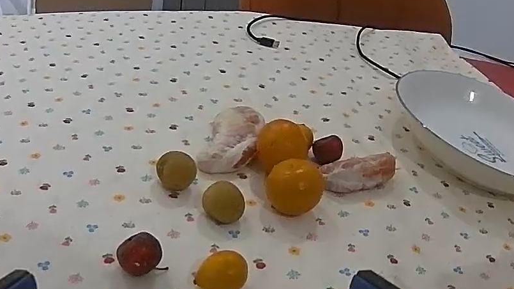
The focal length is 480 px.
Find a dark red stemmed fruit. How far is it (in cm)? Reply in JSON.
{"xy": [138, 252], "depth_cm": 25.3}
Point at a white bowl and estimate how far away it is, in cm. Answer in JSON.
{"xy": [475, 128], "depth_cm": 45.0}
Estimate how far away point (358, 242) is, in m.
0.300
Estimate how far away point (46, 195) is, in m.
0.312
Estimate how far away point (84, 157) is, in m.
0.351
